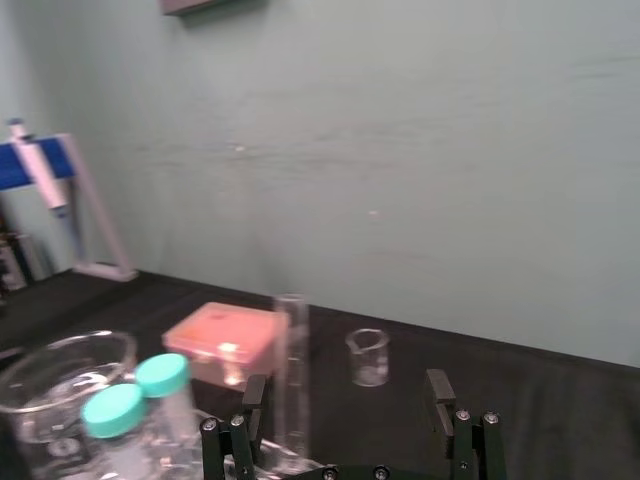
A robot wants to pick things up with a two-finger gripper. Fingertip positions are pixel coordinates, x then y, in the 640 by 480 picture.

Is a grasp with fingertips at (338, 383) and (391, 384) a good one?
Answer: No

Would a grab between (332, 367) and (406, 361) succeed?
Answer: Yes

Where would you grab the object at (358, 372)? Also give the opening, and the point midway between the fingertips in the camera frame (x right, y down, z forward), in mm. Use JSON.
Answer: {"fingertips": [[341, 363], [397, 360]], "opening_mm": 61, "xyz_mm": [49, 126, 427]}

